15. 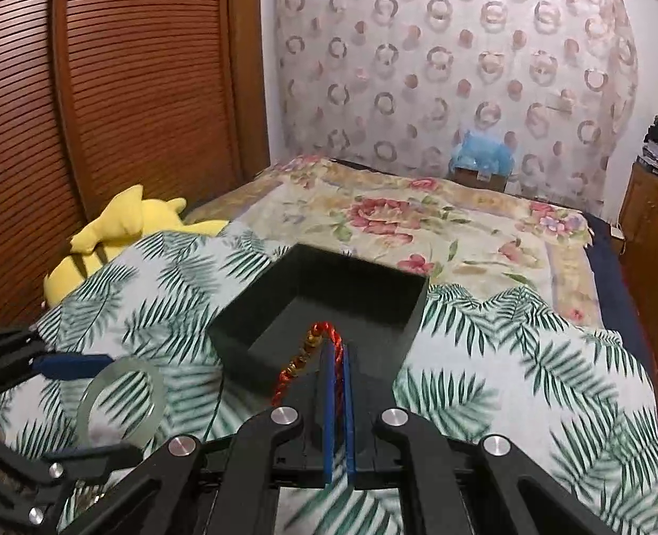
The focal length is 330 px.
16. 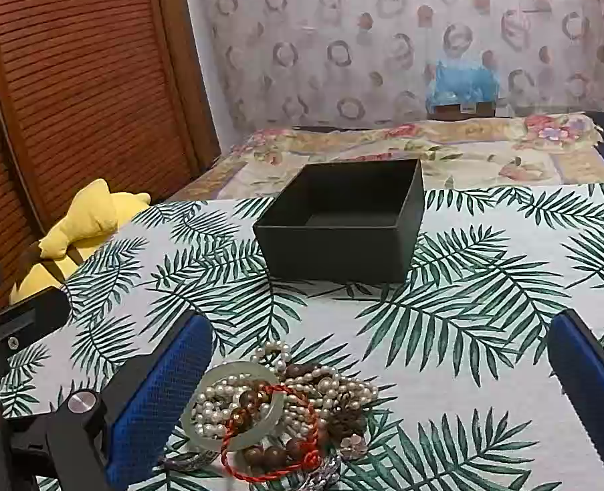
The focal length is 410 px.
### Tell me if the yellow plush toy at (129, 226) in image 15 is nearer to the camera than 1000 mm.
Yes.

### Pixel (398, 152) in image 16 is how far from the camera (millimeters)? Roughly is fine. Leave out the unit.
1328

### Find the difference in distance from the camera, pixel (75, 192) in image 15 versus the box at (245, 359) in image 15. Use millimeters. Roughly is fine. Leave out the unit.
532

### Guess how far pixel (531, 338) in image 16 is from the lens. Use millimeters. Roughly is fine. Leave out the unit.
247

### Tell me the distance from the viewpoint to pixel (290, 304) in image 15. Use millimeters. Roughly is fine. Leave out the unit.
313

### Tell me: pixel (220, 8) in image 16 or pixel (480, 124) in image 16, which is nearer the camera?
pixel (480, 124) in image 16

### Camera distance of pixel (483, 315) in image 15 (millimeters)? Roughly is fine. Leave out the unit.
292

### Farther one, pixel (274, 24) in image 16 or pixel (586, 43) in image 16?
pixel (274, 24) in image 16

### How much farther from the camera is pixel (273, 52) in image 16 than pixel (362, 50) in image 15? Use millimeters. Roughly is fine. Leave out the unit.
475

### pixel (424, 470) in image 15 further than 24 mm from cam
Yes.

